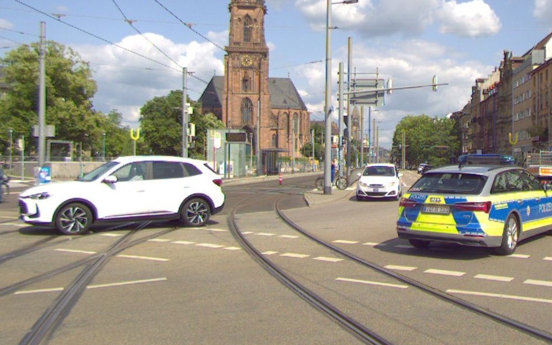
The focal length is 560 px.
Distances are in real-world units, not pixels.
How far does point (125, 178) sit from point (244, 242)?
3640 millimetres

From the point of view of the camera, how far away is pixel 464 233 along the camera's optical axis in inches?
320

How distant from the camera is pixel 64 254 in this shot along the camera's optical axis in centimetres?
966

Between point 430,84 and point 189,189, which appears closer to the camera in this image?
point 189,189

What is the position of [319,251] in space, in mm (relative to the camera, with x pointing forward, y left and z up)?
(9314, -738, -1257)

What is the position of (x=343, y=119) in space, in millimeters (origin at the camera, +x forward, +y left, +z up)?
(35668, -4373, 3290)

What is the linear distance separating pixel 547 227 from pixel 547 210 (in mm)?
355

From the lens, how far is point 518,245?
9084 mm

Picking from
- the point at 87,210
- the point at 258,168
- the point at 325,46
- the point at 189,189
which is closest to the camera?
the point at 87,210

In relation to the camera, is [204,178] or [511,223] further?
[204,178]

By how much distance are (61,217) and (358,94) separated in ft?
73.2

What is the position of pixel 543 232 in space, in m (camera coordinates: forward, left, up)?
(10.57, -5.34, -1.18)

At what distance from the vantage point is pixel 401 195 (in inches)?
345

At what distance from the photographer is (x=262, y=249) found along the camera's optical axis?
31.5ft

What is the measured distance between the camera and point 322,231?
467 inches

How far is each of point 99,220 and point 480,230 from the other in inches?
322

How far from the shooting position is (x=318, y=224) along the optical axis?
13.1m

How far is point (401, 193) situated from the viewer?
28.9 feet

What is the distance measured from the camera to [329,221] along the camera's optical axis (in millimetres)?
13585

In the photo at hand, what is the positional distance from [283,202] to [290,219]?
539cm

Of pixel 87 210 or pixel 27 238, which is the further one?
pixel 87 210

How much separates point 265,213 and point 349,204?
3437 mm

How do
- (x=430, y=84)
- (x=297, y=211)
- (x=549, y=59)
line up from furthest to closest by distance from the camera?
(x=549, y=59), (x=430, y=84), (x=297, y=211)
